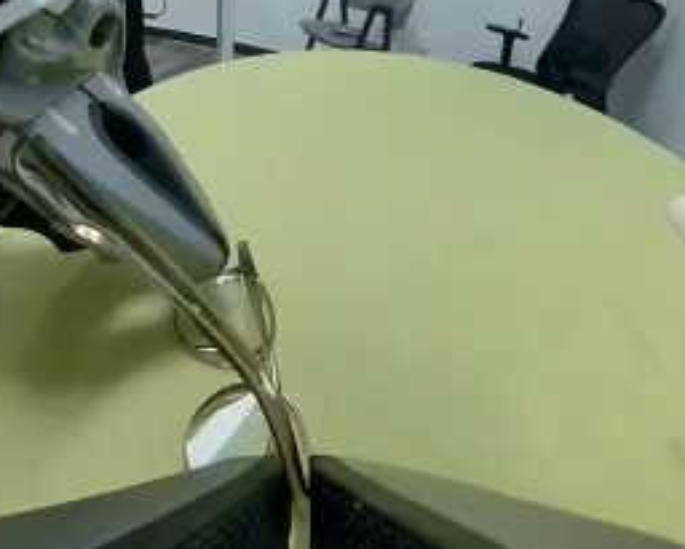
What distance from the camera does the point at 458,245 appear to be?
29.0 cm

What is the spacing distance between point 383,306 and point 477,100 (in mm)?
433

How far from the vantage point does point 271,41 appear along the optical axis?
249.3 centimetres

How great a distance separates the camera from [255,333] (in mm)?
204

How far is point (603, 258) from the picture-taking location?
0.317m

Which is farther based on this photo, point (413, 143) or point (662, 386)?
point (413, 143)

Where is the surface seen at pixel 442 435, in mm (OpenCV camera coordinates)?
(48, 76, 186)

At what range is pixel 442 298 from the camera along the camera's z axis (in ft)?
0.815

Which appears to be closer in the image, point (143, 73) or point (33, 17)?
point (33, 17)

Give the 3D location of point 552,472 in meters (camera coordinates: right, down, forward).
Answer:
(0.104, 0.098, 0.181)

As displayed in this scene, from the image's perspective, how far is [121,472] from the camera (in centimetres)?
14.5

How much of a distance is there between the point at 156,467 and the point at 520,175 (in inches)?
15.63

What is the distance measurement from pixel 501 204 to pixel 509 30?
1.906 m

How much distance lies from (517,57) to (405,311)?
2.367 meters

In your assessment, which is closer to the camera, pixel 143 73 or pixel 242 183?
pixel 242 183

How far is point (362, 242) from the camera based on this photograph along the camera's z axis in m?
0.272

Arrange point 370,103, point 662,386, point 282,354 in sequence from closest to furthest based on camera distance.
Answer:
point 282,354
point 662,386
point 370,103

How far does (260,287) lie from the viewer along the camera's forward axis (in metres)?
0.228

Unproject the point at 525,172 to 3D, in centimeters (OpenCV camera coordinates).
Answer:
(19.3, -10.4, 39.9)

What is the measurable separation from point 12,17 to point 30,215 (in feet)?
0.397

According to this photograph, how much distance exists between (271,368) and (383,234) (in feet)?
0.436

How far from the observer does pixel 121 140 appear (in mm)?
167

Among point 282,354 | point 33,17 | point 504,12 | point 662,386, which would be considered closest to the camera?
point 33,17
